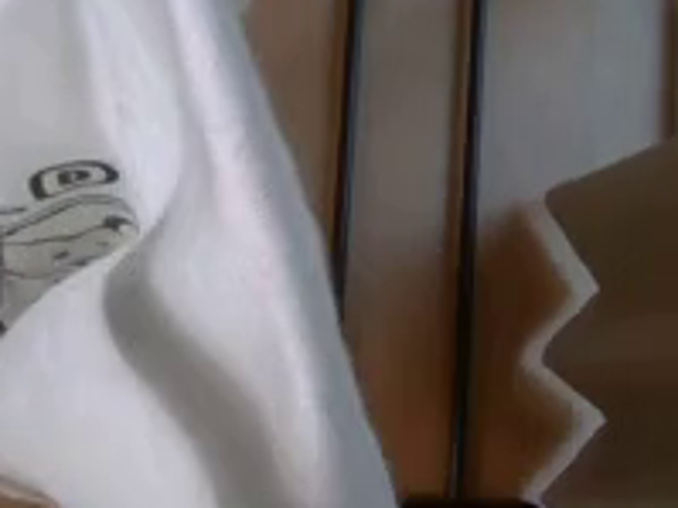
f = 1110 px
<question>How far is the spot at 400,110 to the spot at 557,431 (feet)? Number only.</question>
<answer>1.4</answer>
<question>Does the spot at 376,192 lie beyond 2 feet of the camera?</question>
<answer>yes</answer>
<question>Kindly provide the distance between the spot at 339,199 and the spot at 468,100. Use feet. Number only.</question>
<answer>0.7</answer>
